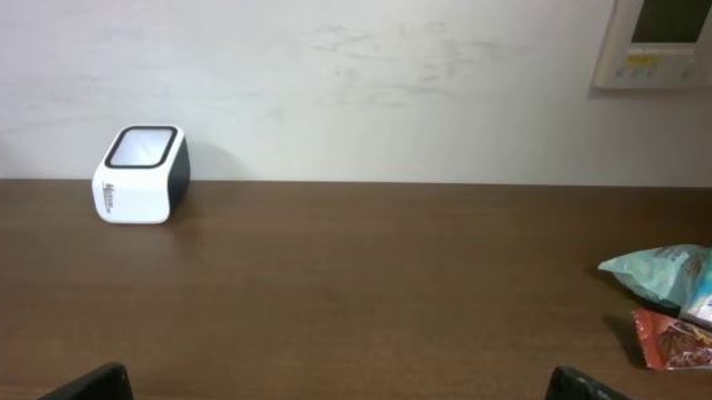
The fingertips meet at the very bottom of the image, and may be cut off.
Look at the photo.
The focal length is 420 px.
**Question:** How far does the hand need to go straight ahead to be even with the red wrapper, in m? Leave out the unit.
**Answer:** 0.179

**Question:** Ignoring left-right and up-down, how far ahead of the fingers along the tool axis is the pale green pouch near (659, 272), in m? Leave out the unit.
**Answer:** 0.257

**Question:** Looking at the image, is the red wrapper situated on the gripper's left or right?
**Answer:** right

**Question:** left or right to line up w/ the pale green pouch near (659, 272)?
**Answer:** right

